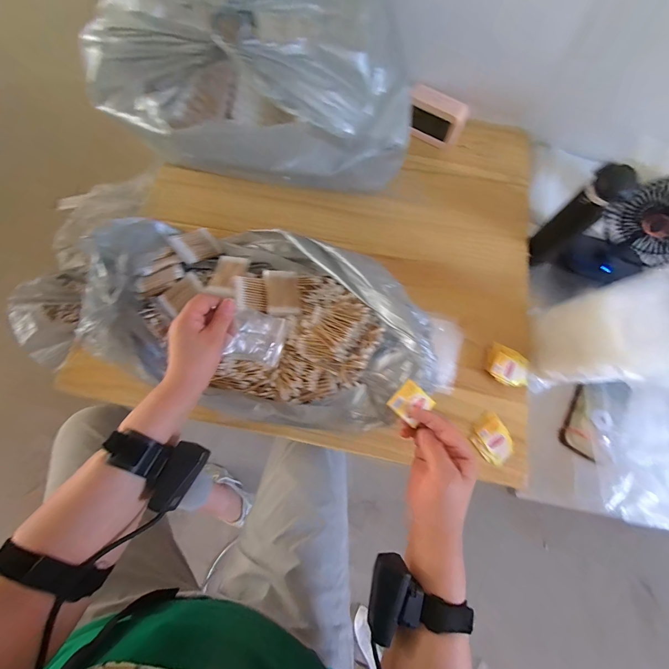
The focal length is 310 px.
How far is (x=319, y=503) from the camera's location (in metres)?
0.493

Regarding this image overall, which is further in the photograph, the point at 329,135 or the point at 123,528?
the point at 329,135

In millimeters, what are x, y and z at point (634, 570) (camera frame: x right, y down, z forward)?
(903, 712, 947)

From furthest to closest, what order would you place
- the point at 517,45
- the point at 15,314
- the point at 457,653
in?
the point at 15,314 > the point at 517,45 > the point at 457,653

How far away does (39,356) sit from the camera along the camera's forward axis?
2.677 feet

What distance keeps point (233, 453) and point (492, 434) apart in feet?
2.550

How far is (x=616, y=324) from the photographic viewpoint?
413 millimetres

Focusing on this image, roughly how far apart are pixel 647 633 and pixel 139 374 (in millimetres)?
1488

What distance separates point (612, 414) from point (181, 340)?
731 millimetres

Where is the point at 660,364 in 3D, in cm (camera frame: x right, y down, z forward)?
(41.4, 3.8, 39.8)

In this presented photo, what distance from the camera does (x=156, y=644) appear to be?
1.130 ft

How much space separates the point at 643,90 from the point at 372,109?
6.322ft

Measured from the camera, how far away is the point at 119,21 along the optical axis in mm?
431

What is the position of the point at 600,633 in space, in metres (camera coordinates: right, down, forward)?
(0.760, 0.853, 0.898)

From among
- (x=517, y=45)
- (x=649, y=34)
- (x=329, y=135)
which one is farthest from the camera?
(x=649, y=34)

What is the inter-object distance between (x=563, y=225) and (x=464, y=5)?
16.45 inches

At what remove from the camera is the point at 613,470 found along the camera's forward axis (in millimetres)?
528

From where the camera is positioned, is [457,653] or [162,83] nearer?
[457,653]

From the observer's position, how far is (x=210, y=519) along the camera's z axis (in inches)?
35.92

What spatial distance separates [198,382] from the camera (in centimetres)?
36.8

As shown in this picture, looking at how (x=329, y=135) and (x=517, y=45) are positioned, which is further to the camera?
(x=517, y=45)

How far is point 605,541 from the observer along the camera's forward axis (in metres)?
0.954

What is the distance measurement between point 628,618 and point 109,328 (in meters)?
1.503
